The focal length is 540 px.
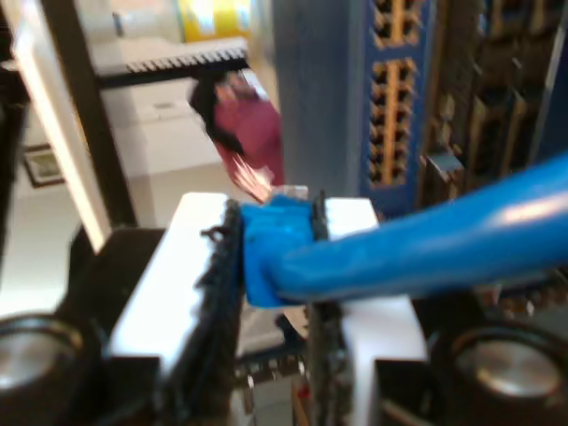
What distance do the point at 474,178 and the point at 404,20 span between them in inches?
4.88

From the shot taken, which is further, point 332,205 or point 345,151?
point 345,151

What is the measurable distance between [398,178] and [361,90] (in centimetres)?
7.2

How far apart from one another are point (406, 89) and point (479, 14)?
57 mm

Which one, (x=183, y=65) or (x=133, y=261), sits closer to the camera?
(x=133, y=261)

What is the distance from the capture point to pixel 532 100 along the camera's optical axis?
1.148ft

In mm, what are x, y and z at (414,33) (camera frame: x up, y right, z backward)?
(103, 72, -316)

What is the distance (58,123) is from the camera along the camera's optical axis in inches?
9.36

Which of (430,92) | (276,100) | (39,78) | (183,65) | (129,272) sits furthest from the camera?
(183,65)

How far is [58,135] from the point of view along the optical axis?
0.240m

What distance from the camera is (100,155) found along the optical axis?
0.264m

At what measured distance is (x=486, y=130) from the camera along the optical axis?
35.3cm

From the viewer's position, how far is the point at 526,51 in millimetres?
331

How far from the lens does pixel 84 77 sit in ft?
0.823

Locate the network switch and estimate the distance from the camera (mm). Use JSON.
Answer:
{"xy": [395, 98], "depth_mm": 338}

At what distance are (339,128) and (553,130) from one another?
141mm

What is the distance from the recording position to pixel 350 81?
33.1cm

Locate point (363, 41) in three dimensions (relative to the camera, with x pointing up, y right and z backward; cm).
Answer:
(9.7, 4.2, -31.0)

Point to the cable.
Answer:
(426, 244)
